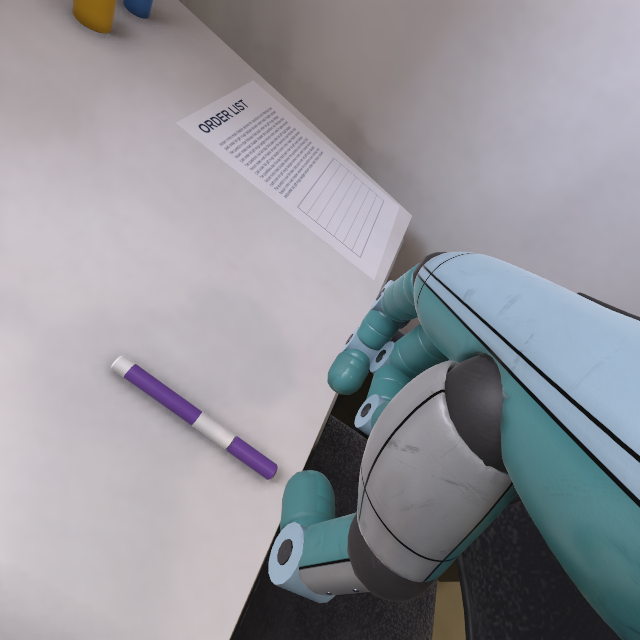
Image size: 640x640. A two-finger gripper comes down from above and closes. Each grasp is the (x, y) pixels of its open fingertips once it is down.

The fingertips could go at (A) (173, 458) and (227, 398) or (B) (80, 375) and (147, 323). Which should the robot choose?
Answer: A

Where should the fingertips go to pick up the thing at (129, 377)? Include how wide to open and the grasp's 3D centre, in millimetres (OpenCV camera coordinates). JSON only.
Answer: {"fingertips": [[181, 441], [209, 403]], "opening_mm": 35, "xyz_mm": [-91, 74, 282]}

